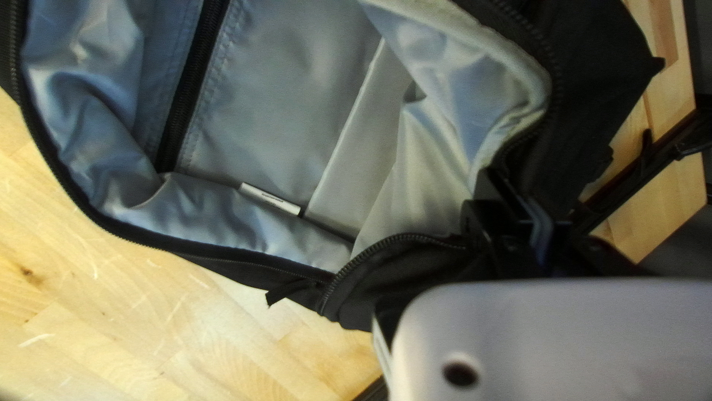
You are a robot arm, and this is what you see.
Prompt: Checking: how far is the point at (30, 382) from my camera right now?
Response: Roughly 11.3 in

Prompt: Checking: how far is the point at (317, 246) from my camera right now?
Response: Roughly 11.8 in

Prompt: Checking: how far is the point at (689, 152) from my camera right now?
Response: Roughly 16.7 in

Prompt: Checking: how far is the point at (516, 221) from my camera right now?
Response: Roughly 5.1 in

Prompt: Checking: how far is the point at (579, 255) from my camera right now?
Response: Roughly 4.5 in

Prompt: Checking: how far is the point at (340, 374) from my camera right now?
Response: Roughly 15.4 in

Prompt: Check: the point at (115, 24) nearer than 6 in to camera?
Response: No

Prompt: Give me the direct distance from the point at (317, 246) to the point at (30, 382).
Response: Roughly 9.2 in

